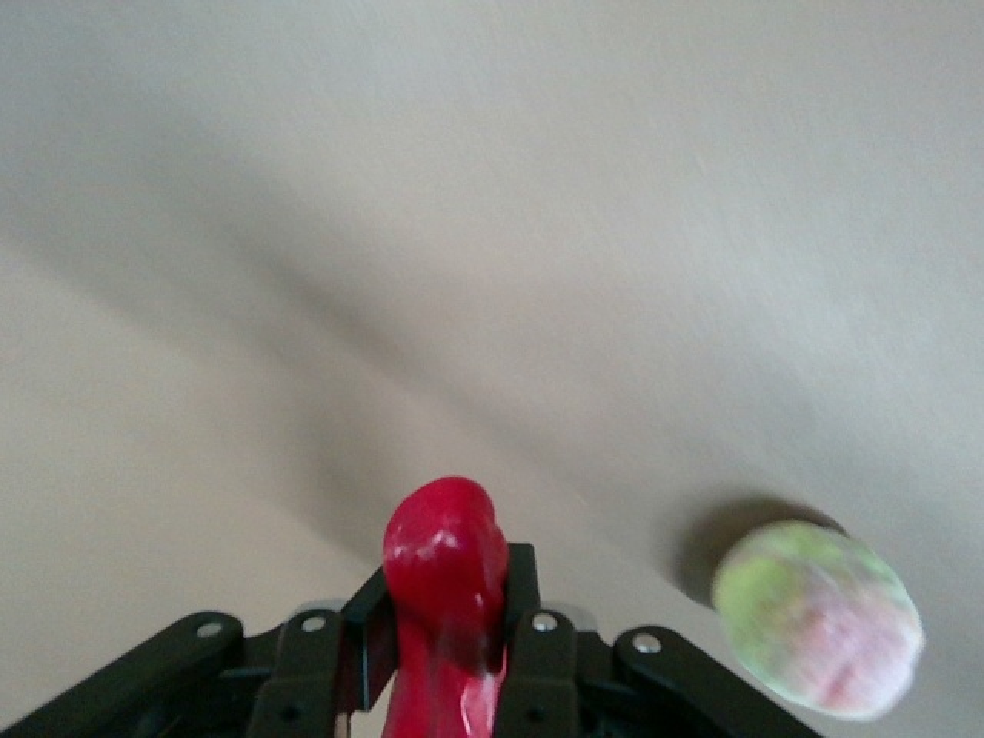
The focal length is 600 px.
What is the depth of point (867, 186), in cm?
22.5
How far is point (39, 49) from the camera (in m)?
0.22
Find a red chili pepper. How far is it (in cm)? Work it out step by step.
Pixel: (446, 549)
Edge pixels: (395, 607), (503, 607)
Apparent size = 503 - 395 = 108 px
Physical size ~ 2.3 cm
Depth = focal length * physical size / apparent size = 600 * 2.3 / 108 = 12.8 cm
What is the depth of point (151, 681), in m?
0.10
